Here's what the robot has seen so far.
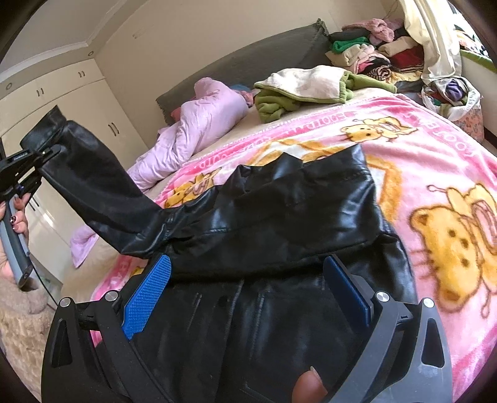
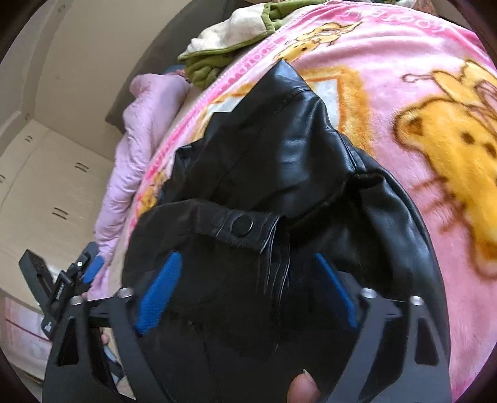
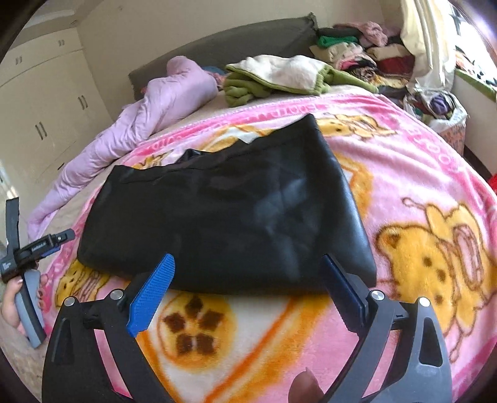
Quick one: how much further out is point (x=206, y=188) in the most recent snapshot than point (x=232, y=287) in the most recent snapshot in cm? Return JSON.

{"answer_cm": 9.4}

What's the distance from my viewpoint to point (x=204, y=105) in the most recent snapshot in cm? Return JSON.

{"answer_cm": 107.9}

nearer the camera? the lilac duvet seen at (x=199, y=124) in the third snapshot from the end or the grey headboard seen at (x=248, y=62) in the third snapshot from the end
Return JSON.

{"answer": "lilac duvet"}

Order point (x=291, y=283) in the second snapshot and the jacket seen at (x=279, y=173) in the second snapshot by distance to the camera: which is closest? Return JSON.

{"answer": "point (x=291, y=283) in the second snapshot"}

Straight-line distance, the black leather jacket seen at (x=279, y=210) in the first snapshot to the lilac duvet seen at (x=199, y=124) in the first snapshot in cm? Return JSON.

{"answer_cm": 85.7}

